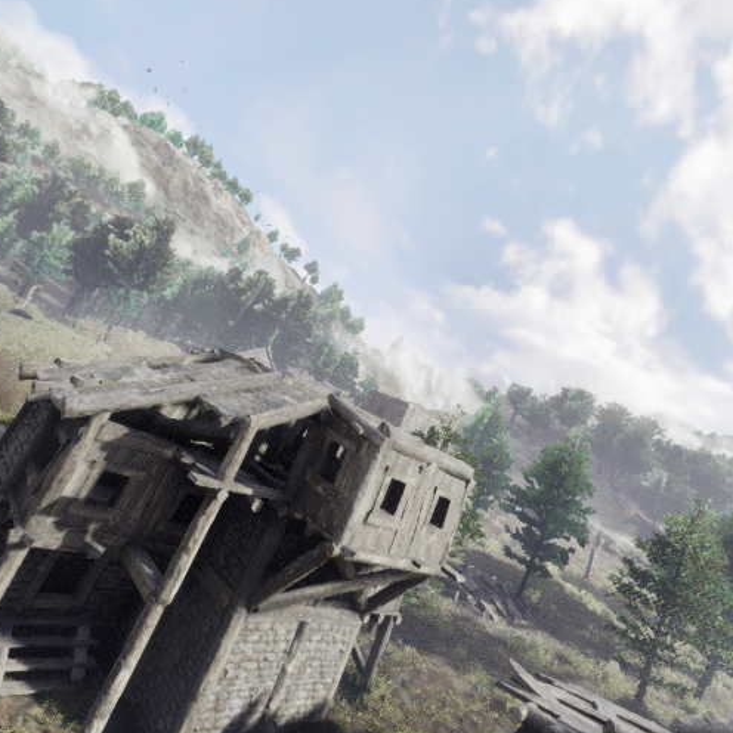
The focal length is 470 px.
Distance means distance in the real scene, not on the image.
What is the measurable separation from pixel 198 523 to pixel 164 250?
139 feet

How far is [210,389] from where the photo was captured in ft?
43.6

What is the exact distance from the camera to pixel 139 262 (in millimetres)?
47369

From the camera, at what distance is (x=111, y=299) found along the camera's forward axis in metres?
57.2

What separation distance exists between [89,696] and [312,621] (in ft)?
20.8

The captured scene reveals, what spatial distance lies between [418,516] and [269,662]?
5.84 metres

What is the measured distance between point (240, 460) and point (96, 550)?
169 inches

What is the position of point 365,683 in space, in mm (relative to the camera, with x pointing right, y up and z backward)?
(-49, -11176, -17277)

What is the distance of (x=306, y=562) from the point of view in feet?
38.5

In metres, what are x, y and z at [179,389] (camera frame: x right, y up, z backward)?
(-5.07, -0.61, -12.73)

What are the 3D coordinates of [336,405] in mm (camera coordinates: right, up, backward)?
(-857, -1075, -13215)

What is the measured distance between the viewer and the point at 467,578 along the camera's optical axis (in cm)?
2914

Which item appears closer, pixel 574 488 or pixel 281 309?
pixel 574 488

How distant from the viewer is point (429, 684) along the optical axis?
739 inches

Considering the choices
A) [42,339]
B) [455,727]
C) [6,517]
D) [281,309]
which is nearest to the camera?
[6,517]

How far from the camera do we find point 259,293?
6816 cm

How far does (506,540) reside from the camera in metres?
44.3

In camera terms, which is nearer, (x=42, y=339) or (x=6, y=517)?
(x=6, y=517)

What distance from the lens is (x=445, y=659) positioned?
2079cm

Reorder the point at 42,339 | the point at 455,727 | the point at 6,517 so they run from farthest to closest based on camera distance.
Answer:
the point at 42,339
the point at 455,727
the point at 6,517

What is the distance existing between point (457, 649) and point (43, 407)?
1957cm

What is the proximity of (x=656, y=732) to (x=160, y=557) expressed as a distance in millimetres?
13435
